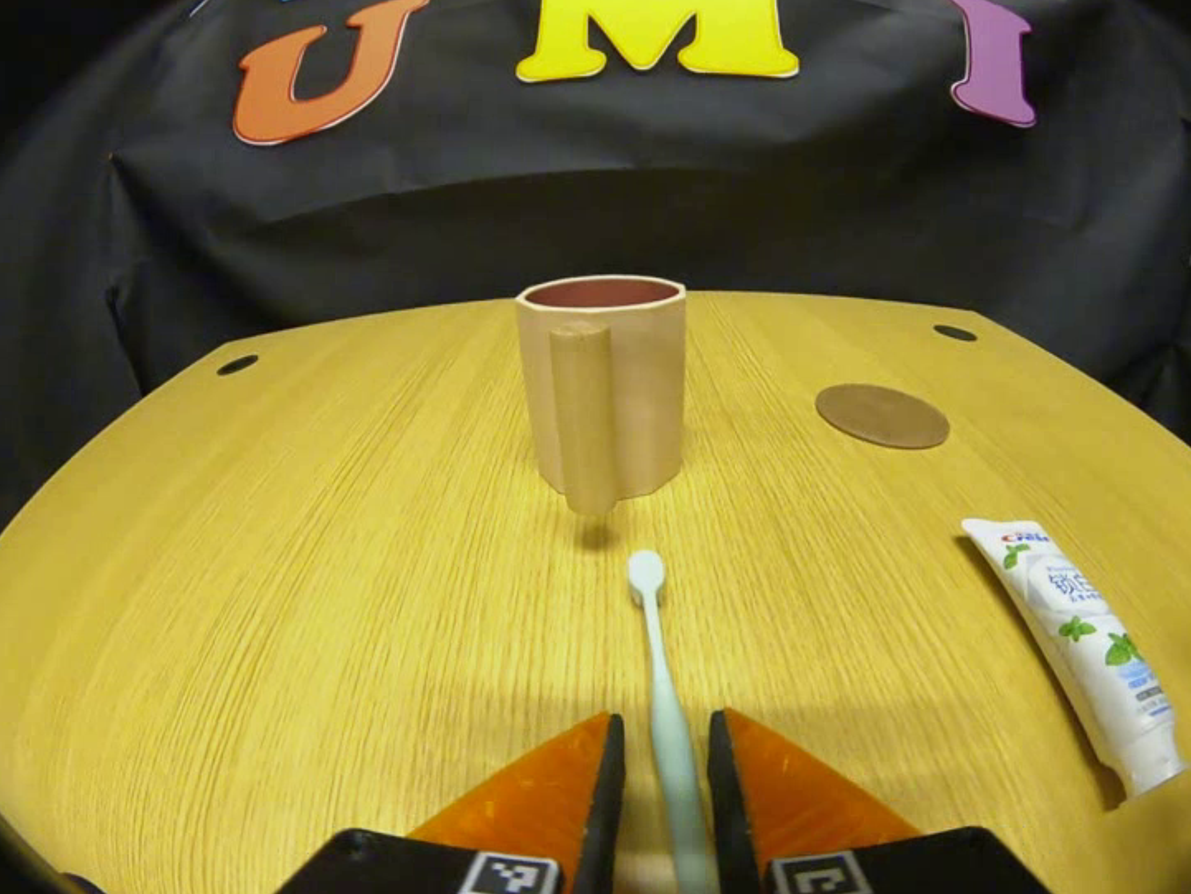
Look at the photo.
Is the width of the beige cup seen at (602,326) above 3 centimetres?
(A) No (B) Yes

(B)

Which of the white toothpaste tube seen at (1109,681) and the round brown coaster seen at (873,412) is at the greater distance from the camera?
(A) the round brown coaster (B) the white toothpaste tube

(A)

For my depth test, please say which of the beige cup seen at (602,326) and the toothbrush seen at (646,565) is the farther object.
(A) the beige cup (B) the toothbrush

(B)

